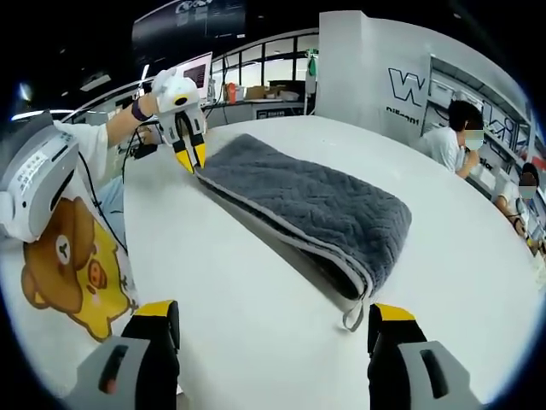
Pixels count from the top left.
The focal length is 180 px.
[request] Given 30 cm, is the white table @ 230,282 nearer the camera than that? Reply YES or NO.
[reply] YES
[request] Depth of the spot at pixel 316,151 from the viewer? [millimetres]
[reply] about 479 mm
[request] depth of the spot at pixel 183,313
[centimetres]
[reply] about 14.4 cm
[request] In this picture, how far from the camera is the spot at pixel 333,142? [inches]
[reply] about 22.5 in
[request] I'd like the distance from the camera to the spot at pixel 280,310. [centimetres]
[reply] about 15.5 cm
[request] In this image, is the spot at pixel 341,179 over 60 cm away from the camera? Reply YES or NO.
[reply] NO
